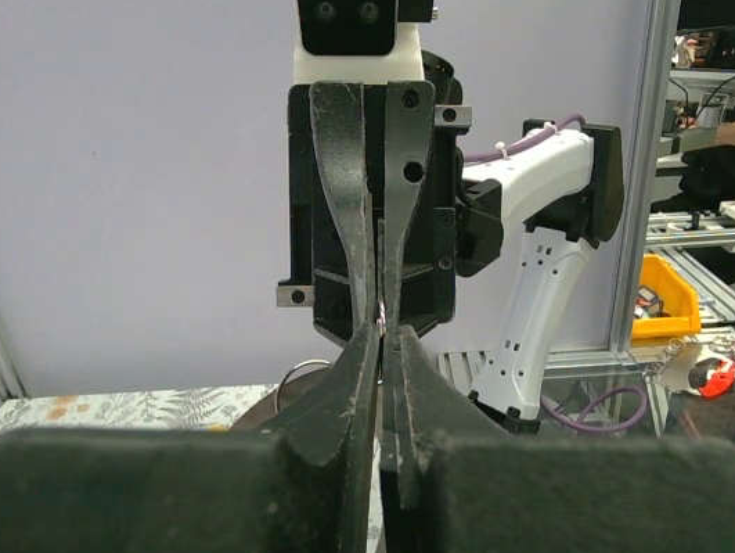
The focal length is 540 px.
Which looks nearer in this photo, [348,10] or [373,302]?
[373,302]

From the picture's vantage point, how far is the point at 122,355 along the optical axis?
0.923m

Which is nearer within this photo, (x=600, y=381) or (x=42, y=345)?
(x=600, y=381)

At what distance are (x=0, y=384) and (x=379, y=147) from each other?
3.209 feet

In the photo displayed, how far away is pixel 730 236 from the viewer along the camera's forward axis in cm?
123.3

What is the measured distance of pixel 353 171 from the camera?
20.1 centimetres

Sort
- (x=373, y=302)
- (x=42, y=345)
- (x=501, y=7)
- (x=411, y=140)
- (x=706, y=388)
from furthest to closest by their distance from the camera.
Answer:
(x=42, y=345), (x=706, y=388), (x=501, y=7), (x=411, y=140), (x=373, y=302)

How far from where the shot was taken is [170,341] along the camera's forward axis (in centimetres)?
90.9

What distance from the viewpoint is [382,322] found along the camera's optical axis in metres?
0.161

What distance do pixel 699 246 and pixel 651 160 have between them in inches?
25.56

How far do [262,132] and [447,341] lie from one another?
0.443 metres

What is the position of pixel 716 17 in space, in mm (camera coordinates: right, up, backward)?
(546, 406, -804)

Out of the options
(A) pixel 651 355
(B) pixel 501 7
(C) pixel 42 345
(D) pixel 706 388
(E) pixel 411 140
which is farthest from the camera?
(C) pixel 42 345

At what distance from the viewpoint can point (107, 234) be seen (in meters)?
0.831

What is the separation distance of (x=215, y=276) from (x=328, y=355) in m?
0.227

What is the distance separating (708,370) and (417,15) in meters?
0.801

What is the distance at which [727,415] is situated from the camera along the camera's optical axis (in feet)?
2.377

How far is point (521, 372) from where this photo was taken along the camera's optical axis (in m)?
0.555

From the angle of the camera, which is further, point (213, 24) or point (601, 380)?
point (601, 380)

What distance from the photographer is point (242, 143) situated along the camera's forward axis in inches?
30.18

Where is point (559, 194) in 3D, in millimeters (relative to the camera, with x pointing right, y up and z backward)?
(177, 75, -485)

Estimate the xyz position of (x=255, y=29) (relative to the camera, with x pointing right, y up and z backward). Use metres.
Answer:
(-0.146, 0.322, -0.702)

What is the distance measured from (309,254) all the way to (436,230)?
57 millimetres
